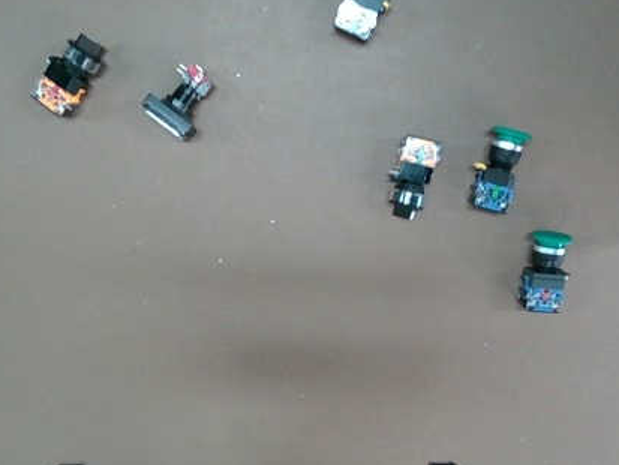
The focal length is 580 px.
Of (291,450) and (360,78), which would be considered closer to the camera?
(360,78)

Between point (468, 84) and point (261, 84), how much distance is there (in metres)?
0.20

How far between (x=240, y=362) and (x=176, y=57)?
1.034 ft

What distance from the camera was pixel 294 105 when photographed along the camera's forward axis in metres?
0.57

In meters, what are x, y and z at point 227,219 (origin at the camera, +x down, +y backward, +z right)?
(-0.012, -0.590, -0.084)

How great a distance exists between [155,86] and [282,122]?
129mm

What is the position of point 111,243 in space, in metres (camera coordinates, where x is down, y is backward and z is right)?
(0.012, -0.596, -0.205)

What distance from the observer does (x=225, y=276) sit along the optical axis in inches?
23.58

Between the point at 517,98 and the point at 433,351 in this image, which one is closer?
the point at 517,98

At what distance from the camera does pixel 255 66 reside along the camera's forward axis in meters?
0.57

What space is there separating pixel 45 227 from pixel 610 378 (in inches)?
24.14

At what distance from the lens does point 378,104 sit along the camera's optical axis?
22.51 inches

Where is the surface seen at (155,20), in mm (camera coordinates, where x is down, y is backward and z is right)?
(-202, -564, -148)

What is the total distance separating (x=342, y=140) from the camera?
57.7cm

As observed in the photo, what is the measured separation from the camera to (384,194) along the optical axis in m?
0.58

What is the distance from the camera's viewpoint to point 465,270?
593 millimetres

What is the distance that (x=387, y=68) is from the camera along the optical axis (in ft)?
1.86

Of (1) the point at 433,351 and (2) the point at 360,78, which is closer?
(2) the point at 360,78

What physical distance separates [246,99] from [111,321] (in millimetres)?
272

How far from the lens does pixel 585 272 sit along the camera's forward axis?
59.2 centimetres

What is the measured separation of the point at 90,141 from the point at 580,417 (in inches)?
23.14
